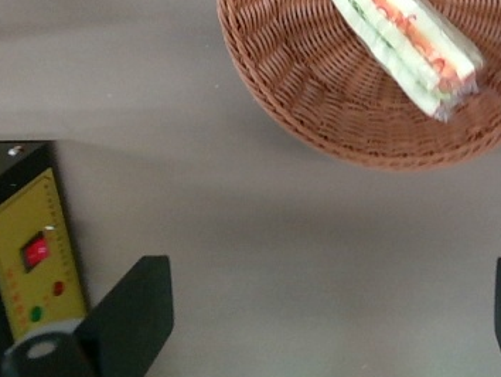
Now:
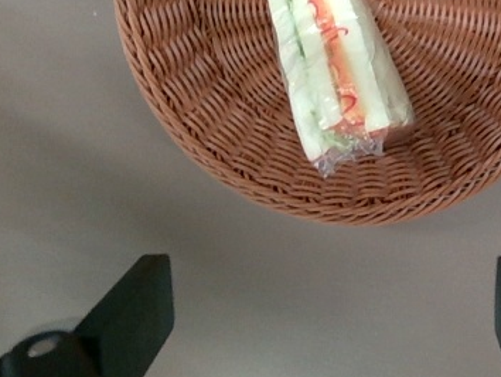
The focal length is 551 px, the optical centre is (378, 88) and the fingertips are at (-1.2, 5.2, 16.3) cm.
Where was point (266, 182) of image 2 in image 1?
[396, 152]
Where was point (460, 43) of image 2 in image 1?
out of view
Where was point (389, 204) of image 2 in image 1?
[493, 131]
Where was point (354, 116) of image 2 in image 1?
[448, 71]
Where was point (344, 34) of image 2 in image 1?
[414, 20]
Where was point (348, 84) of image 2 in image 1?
[434, 52]
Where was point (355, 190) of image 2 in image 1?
[463, 132]
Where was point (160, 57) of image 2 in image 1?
[283, 94]
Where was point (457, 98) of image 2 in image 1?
out of view
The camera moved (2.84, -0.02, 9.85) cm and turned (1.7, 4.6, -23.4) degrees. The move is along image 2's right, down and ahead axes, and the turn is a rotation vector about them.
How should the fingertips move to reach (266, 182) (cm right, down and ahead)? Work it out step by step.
Same point in image 1: (396, 152)
Lens distortion: small
With the camera's turn undone = (396, 152) rotated by (-1.7, -4.6, 23.4) degrees = (323, 161)
Shift in x = 323 - 266 = 57 px
Pixels from centre = 323 - 378 = -55 px
Depth = (focal length * move right - pixels from centre * move ahead) / shift = (551 * 2.84 - (-55) * 9.85) / 57 = (1564.84 - (-541.75)) / 57 = 2106.59 / 57 = 37.0 cm
Right of the camera = (x - centre x) * depth / focal length = (266 - 378) * 37.0 / 551 = -7.5 cm
Down from the camera = (y - centre y) * depth / focal length = (182 - 88) * 37.0 / 551 = 6.3 cm
From the fingertips = (right, down, depth) - fingertips = (-7.5, 6.3, 37.0) - (-1.2, 5.2, 16.3) = (-6.3, 1.1, 20.7) cm
Is that point where the fingertips would close? no
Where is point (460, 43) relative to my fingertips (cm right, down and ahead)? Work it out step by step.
Same point in image 1: out of view, so can't triangulate
Depth: about 37.1 cm
Right of the camera = (x - centre x) * depth / focal length = (460 - 378) * 37.1 / 551 = 5.5 cm
Down from the camera = (y - centre y) * depth / focal length = (43 - 88) * 37.1 / 551 = -3.0 cm
From the fingertips = (right, down, depth) - fingertips = (5.5, -3.0, 37.1) - (-1.2, 5.2, 16.3) = (6.7, -8.2, 20.8) cm
Is that point where the fingertips would close? no
